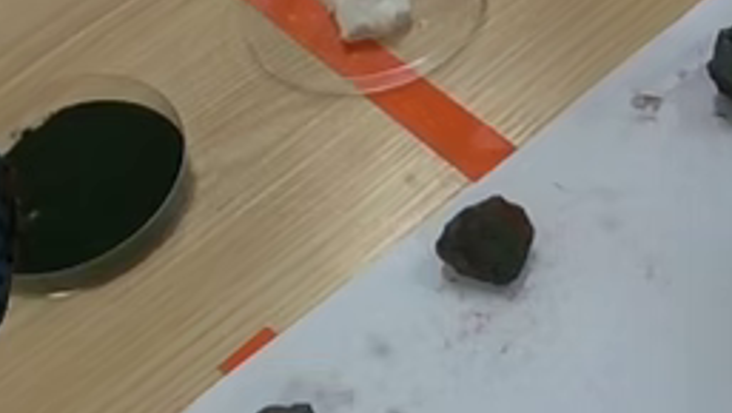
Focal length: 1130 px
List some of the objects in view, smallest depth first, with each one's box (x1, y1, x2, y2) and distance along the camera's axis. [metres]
1. dark rock: [436, 197, 535, 288]; 0.334 m
2. clear petri dish: [3, 74, 191, 293]; 0.387 m

